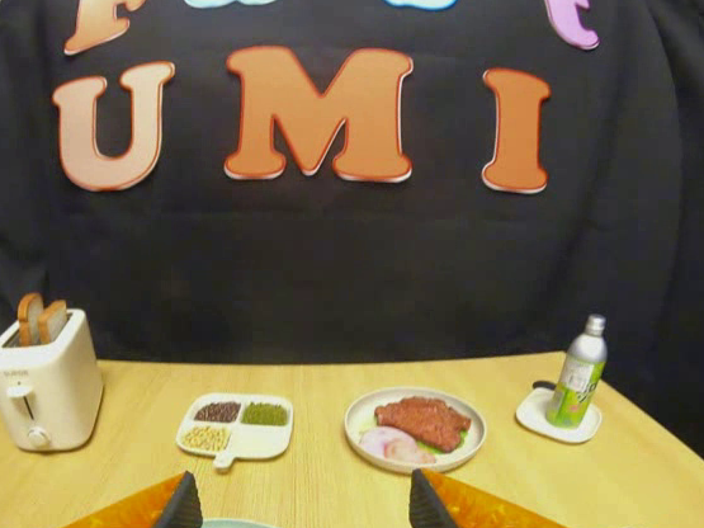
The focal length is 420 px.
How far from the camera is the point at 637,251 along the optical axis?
0.833 m

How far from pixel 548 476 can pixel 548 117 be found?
0.753 metres

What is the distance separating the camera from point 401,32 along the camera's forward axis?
691 millimetres

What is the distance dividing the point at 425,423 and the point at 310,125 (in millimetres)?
598

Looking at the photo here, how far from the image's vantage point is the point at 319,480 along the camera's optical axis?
42.3 cm

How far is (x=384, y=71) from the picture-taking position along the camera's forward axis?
70.8 cm

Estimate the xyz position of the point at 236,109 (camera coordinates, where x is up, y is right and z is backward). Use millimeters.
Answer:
(332, -202, -700)

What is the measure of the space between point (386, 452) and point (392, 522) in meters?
0.119

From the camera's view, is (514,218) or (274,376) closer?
(274,376)

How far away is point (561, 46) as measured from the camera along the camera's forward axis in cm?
71.7

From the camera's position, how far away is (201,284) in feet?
2.524

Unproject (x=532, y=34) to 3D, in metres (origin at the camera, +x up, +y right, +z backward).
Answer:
(0.578, 0.405, -0.708)

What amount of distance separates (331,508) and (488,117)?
790 mm

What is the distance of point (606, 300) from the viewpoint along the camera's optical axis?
2.807ft

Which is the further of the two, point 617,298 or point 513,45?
point 617,298

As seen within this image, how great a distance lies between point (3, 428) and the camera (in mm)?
418

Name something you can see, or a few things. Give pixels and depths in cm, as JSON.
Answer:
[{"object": "white toaster", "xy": [42, 386], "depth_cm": 38.0}, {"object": "bottle", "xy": [577, 373], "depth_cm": 49.7}, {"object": "wooden table", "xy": [623, 482], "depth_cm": 37.7}, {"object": "small white coaster", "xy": [537, 413], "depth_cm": 56.4}]

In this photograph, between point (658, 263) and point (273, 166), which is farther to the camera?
point (658, 263)
